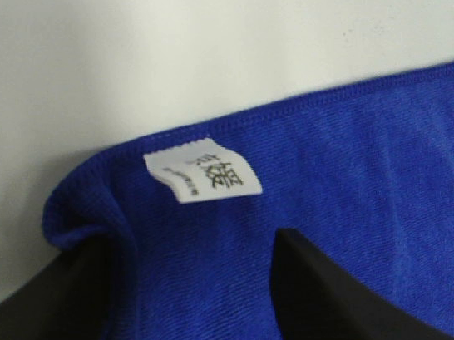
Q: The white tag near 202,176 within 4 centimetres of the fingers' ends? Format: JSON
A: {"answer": true}
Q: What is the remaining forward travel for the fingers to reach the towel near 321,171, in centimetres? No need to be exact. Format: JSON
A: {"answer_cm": 5}
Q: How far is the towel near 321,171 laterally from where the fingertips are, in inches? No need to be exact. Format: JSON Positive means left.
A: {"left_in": -2}
